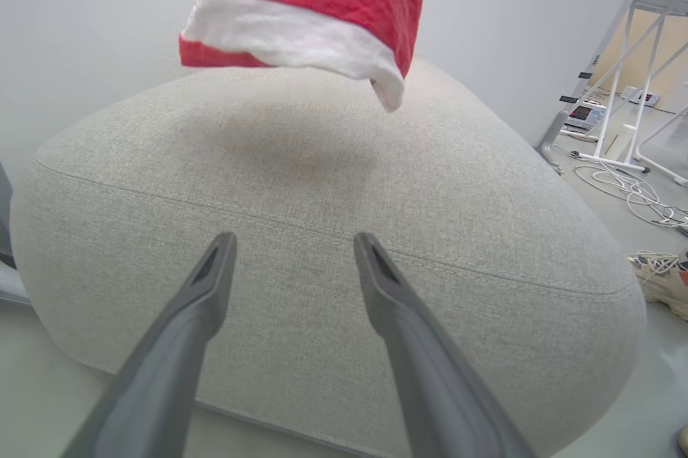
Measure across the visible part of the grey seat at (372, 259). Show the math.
Physical size ≈ 49.4 cm
Edges: (16, 259), (622, 259)
Size in pixels = 622 − 16 = 606 px
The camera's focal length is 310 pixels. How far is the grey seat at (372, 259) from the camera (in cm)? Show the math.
Distance = focal length × physical size / size in pixels = 310 × 49.4 / 606 = 25.3 cm
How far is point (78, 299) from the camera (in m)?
0.26
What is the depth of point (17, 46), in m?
0.44
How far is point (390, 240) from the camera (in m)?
0.21
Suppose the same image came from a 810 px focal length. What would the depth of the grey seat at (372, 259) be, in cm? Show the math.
Distance = focal length × physical size / size in pixels = 810 × 49.4 / 606 = 66.0 cm
